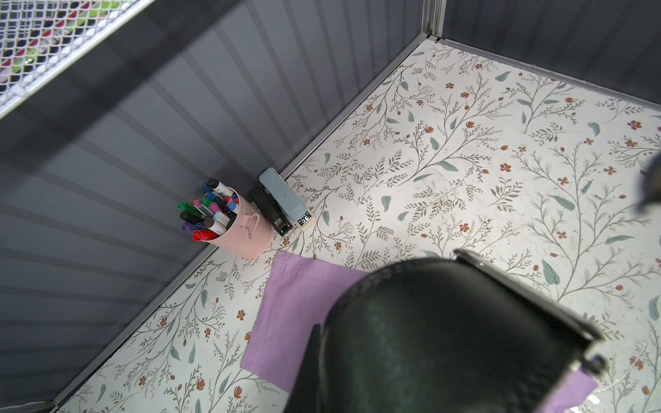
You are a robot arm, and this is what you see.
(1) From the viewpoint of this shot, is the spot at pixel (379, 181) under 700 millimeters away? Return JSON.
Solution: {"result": true}
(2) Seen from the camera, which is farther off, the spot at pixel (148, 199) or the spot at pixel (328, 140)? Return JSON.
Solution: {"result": "spot at pixel (328, 140)"}
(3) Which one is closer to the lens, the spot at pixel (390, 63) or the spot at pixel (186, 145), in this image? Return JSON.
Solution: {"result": "spot at pixel (186, 145)"}
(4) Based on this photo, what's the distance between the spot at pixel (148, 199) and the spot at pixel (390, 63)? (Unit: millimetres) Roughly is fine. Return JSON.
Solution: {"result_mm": 596}
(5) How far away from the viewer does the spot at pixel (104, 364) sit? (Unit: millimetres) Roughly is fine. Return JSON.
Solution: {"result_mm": 455}
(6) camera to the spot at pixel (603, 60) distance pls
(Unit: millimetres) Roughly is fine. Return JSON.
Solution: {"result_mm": 433}
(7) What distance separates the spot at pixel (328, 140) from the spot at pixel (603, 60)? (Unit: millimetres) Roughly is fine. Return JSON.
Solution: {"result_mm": 537}
